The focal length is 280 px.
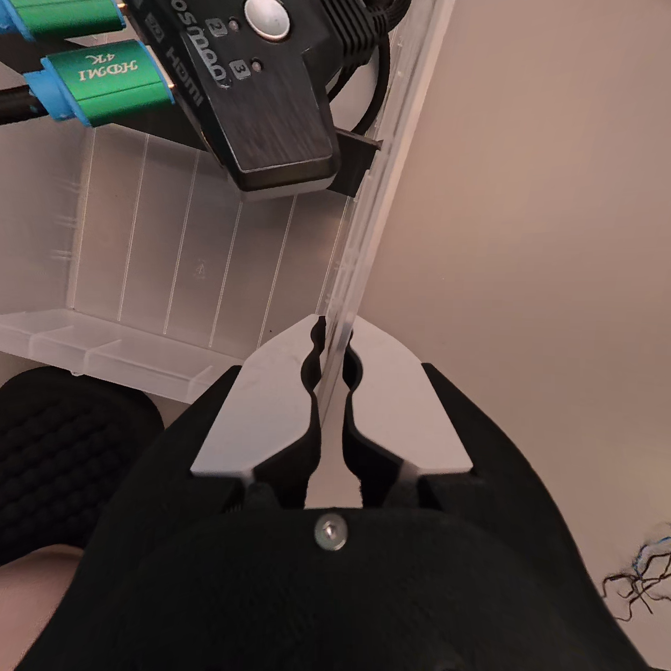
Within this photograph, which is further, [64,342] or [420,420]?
[64,342]

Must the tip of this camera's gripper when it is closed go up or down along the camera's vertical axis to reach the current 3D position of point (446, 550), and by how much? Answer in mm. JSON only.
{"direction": "down", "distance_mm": 44}

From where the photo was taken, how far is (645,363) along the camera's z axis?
0.208 m

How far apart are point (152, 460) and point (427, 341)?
0.182 m

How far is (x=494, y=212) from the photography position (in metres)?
0.191

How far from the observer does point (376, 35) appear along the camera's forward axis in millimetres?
116

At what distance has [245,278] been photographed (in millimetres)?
200

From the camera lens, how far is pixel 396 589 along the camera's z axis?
0.043m

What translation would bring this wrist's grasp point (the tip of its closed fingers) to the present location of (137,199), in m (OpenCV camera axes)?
(-0.134, -0.086, 0.048)

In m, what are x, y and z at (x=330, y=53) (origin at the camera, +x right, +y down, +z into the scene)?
(-0.002, -0.103, 0.103)

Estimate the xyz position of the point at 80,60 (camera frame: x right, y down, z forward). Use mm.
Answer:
(-73, -79, 81)

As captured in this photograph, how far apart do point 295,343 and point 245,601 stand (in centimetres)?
7.5

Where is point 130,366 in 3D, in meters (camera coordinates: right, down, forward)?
(-0.121, 0.018, 0.166)

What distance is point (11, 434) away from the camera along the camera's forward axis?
0.672ft

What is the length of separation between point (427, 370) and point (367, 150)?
107 mm

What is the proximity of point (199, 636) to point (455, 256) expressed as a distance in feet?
0.695

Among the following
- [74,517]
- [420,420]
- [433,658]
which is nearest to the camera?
[433,658]

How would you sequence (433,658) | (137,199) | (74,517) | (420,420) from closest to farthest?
1. (433,658)
2. (420,420)
3. (137,199)
4. (74,517)

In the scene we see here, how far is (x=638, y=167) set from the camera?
0.608ft

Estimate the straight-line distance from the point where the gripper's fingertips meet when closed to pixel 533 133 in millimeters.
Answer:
183

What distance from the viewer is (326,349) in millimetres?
136

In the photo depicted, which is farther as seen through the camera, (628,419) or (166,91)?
(628,419)

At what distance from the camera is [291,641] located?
0.039 m

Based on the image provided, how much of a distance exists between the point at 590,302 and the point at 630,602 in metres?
0.285

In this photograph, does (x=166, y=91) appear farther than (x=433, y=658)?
Yes

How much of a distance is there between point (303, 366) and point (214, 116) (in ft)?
0.271

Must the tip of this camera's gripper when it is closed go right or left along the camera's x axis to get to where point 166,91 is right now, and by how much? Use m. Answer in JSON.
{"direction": "left", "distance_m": 0.051}
